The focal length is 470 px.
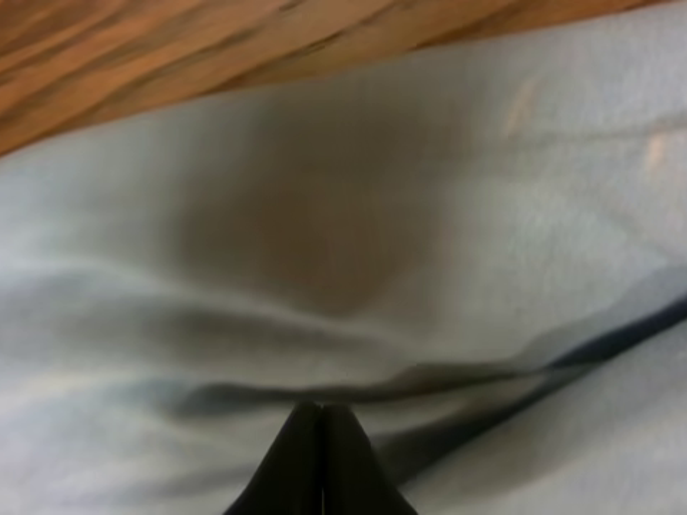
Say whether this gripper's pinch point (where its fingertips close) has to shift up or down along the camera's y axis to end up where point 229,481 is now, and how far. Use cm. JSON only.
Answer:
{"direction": "down", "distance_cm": 3.4}

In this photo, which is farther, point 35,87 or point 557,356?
point 557,356

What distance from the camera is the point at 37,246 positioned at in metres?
0.117

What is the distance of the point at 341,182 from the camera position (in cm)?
11.8

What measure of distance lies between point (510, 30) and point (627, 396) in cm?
10.1

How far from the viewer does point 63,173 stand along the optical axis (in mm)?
114

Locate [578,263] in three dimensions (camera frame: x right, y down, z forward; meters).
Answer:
(0.059, 0.002, 0.119)

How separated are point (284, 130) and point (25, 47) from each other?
64mm

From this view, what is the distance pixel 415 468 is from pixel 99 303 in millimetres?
102

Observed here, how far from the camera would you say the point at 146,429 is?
0.136 m

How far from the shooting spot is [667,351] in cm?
12.9

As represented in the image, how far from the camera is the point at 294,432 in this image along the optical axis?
76 mm

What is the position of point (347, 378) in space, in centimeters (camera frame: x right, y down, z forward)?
(0.1, 3.4, 12.9)

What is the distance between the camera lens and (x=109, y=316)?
126 millimetres

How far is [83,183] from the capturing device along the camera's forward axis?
11.5 centimetres

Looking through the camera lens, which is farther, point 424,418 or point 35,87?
point 424,418

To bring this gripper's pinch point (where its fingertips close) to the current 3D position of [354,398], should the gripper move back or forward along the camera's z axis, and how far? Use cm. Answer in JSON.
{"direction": "forward", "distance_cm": 3.6}

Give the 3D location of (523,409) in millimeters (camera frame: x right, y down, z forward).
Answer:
(51, 43, 133)

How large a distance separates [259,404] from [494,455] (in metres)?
0.069

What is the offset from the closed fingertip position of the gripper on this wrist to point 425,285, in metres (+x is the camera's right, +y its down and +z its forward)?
(0.026, -0.027, 0.027)

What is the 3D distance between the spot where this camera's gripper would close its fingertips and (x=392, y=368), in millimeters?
38

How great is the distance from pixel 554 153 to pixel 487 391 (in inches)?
2.57

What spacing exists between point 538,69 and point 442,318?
0.065 meters

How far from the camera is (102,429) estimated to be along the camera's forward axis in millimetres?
136

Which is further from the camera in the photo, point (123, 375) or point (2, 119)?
point (123, 375)
